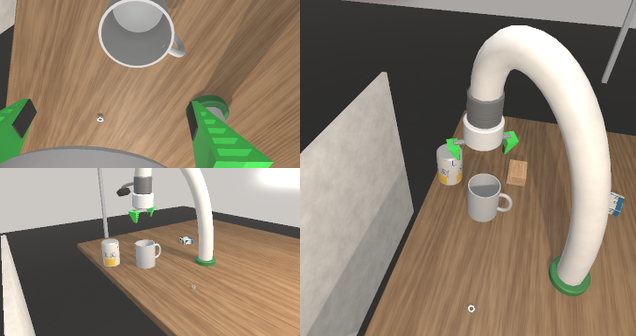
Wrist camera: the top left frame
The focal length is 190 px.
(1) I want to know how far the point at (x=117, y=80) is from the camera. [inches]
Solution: Approximately 14.9 in
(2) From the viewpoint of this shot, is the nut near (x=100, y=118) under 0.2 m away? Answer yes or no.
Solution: No
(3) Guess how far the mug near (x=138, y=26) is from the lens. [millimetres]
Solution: Approximately 303 mm
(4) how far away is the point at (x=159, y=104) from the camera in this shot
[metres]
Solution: Approximately 0.424 m
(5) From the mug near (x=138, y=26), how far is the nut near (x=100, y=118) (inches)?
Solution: Approximately 9.6 in
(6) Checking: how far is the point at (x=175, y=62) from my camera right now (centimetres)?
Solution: Approximately 35.5 cm
